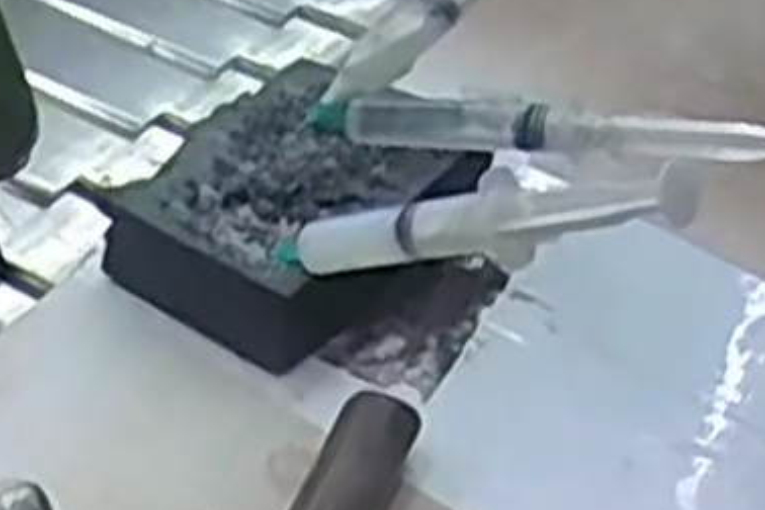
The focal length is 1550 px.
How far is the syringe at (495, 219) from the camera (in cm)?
43.6
